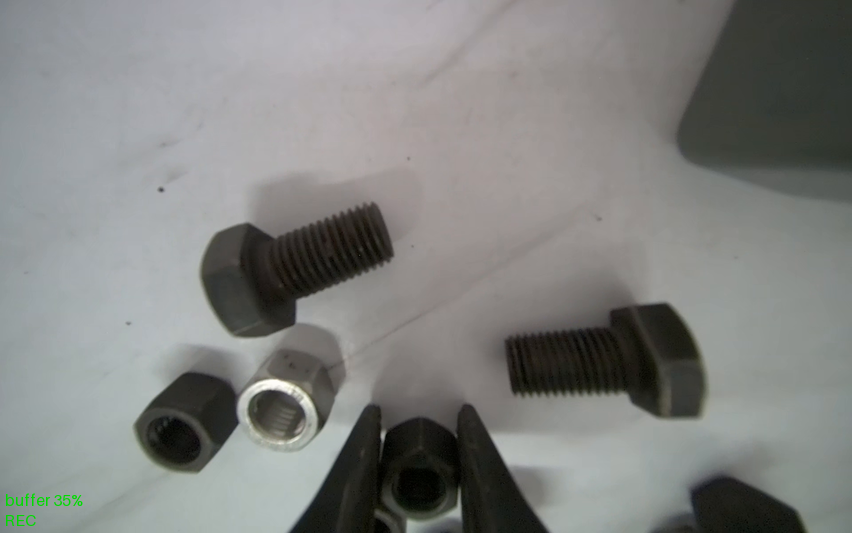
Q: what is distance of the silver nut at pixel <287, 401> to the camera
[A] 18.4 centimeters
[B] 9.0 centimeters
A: [B]
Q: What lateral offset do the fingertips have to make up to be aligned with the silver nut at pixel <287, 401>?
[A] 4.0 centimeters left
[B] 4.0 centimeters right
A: [A]
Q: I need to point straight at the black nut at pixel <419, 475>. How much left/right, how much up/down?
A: 0.0 centimeters right, 0.5 centimeters down
